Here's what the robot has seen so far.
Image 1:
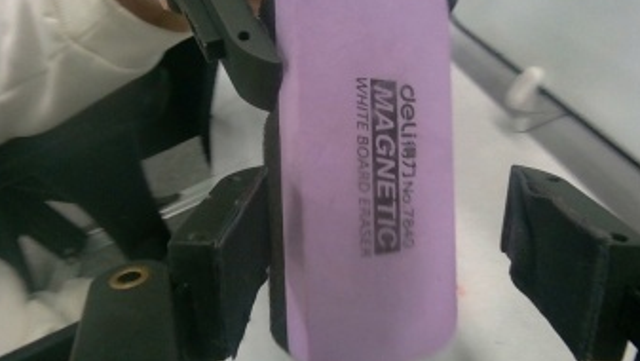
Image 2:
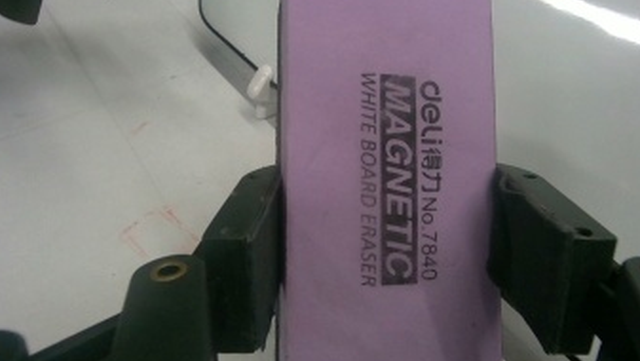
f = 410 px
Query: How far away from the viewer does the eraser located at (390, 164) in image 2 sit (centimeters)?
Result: 8.8
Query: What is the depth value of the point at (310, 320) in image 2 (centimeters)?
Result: 8.6
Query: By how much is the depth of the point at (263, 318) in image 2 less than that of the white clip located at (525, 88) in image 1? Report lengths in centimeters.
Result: 12.4
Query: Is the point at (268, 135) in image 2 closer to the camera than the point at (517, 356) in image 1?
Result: No.
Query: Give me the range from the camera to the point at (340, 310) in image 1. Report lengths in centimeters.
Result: 10.5
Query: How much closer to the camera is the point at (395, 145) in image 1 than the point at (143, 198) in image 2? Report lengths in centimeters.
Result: 13.4
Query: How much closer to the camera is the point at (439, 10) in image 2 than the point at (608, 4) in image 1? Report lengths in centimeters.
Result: 7.9
